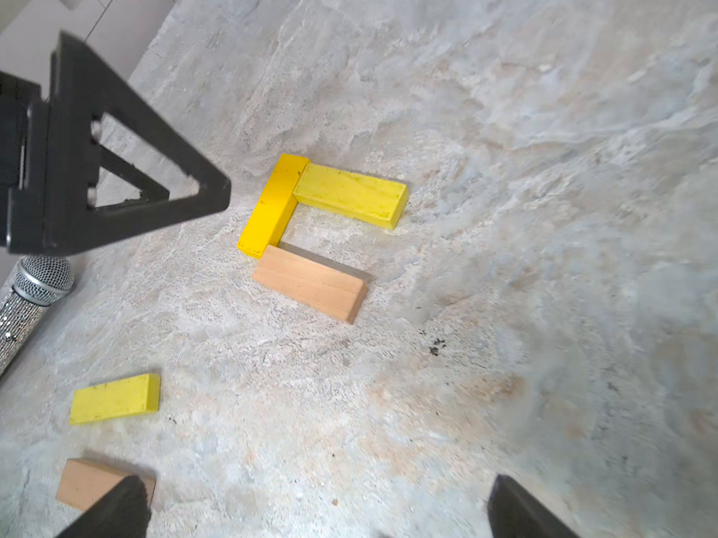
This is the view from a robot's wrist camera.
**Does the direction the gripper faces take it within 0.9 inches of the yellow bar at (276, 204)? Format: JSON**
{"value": false}

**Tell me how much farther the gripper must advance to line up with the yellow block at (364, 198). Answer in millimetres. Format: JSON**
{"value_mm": 206}

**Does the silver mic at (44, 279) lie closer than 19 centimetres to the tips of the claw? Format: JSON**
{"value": false}

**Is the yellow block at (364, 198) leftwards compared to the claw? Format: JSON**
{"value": false}

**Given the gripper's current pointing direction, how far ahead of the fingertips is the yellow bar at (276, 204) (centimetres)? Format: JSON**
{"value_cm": 23.6}

